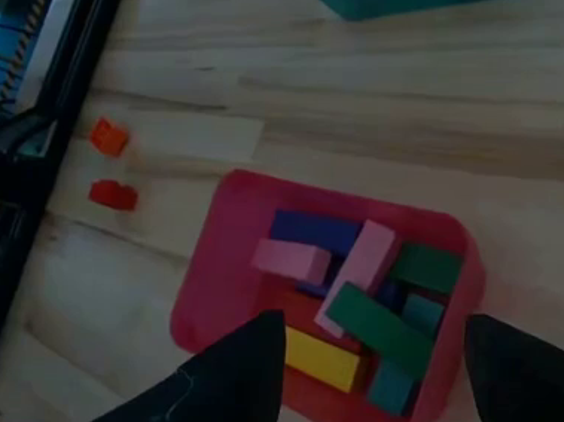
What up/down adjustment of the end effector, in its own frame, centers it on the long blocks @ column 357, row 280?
Go 2.8 in down.

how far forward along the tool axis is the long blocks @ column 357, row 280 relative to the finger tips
The long blocks @ column 357, row 280 is 7.1 in ahead.

